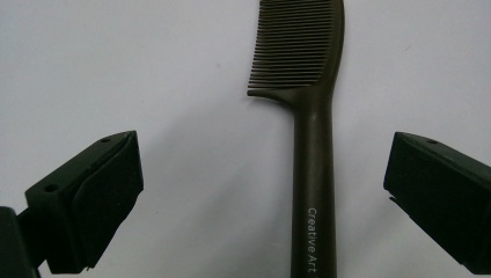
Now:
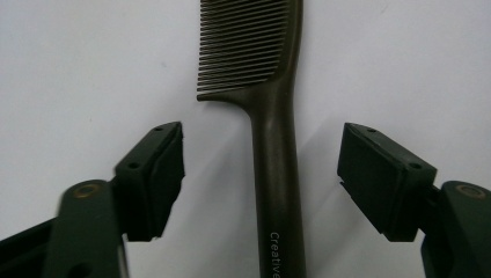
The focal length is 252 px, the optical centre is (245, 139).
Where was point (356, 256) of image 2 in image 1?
[382, 258]
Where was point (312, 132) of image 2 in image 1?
[347, 140]
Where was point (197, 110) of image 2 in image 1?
[243, 105]
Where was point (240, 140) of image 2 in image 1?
[280, 136]
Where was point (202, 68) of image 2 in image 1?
[254, 68]
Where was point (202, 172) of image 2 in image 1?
[240, 160]
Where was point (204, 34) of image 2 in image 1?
[259, 40]
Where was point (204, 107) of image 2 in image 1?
[250, 102]
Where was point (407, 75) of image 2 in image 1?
[432, 101]
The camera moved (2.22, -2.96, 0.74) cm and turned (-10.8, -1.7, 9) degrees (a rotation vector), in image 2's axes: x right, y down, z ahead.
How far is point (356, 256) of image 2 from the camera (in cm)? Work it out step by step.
Same point in image 1: (382, 258)
Lens distortion: small
Corrected for the turn = (382, 258) rotated by (10.8, 1.7, -9) degrees = (396, 184)
Shift in y = 184 - 256 = -72 px
Pixels from centre = 184 - 139 = 45 px
Depth = (focal length * move down - pixels from centre * move ahead) / shift = (252 * (-2.96) - 45 * 0.74) / (-72) = (-745.92 - 33.3) / (-72) = -779.22 / (-72) = 10.8 cm
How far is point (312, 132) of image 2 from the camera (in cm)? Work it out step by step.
Same point in image 1: (347, 140)
Lens distortion: small
Corrected for the turn = (347, 140) rotated by (10.8, 1.7, -9) degrees = (353, 75)
Shift in y = 75 - 132 = -57 px
Pixels from centre = 75 - 139 = -64 px
Depth = (focal length * move down - pixels from centre * move ahead) / shift = (252 * (-2.96) - (-64) * 0.74) / (-57) = (-745.92 - (-47.36)) / (-57) = -698.56 / (-57) = 12.3 cm
